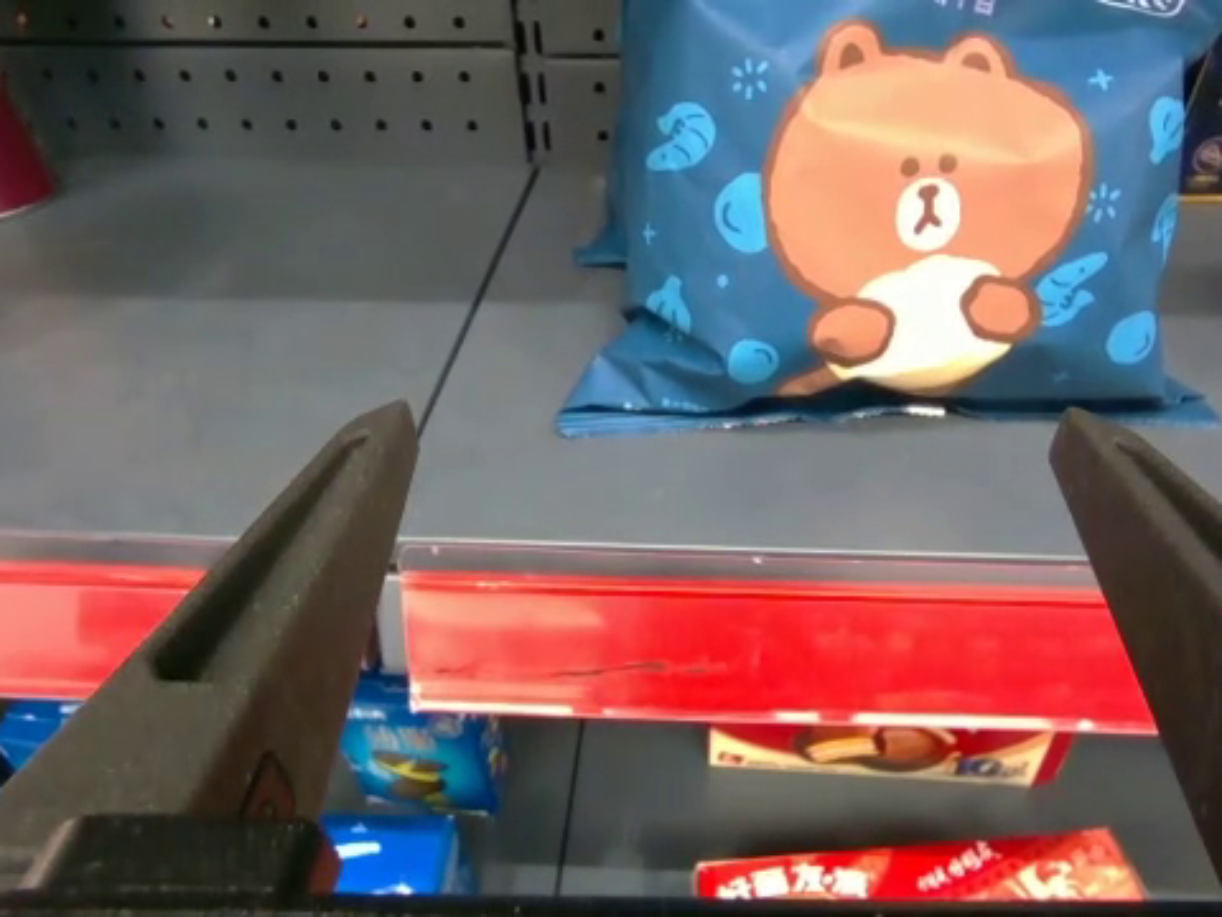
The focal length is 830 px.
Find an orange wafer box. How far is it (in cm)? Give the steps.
Position in the image: (1067, 867)
Edges: (701, 864), (1129, 864)
Apparent size = 1129 - 701 = 428 px
True size ≈ 24.9 cm
Depth = focal length * true size / apparent size = 830 * 24.9 / 428 = 48.3 cm
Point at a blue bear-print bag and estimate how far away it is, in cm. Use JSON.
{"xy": [892, 205], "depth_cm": 26.5}
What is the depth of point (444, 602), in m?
0.234
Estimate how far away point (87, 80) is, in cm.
44.4
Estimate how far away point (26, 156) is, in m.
0.405
